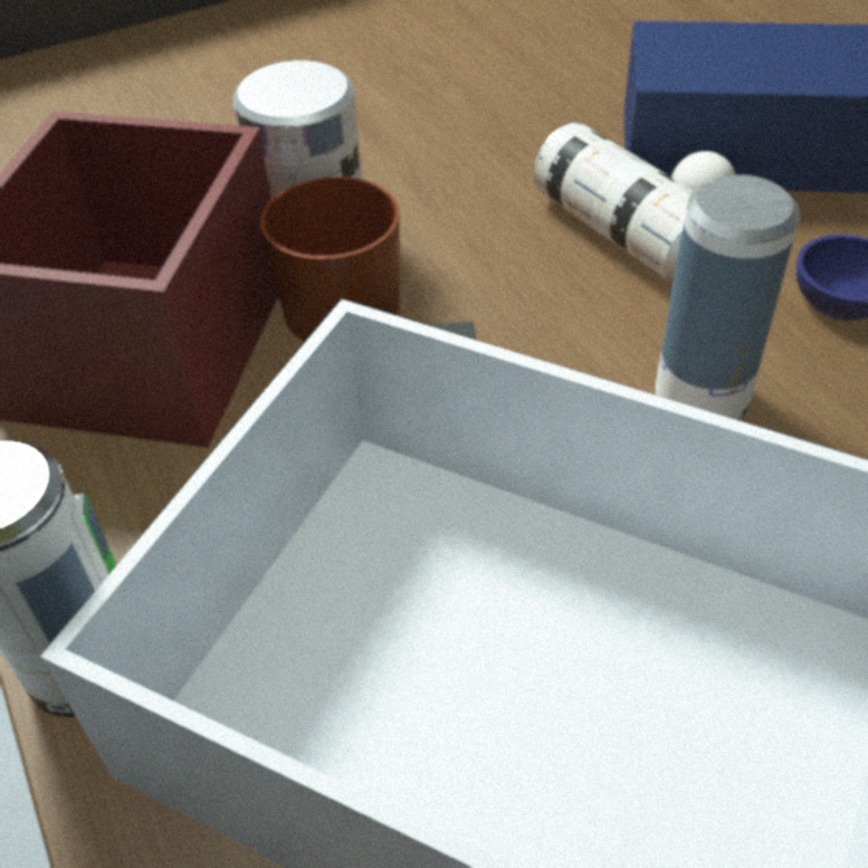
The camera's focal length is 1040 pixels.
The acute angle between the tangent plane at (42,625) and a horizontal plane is 90°.
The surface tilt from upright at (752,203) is 90°.
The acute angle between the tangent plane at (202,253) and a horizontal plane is 90°.
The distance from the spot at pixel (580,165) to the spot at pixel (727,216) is 20.7 centimetres.
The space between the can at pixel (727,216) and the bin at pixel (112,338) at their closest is 24.2 centimetres.
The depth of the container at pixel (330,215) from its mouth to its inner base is 6.4 centimetres.
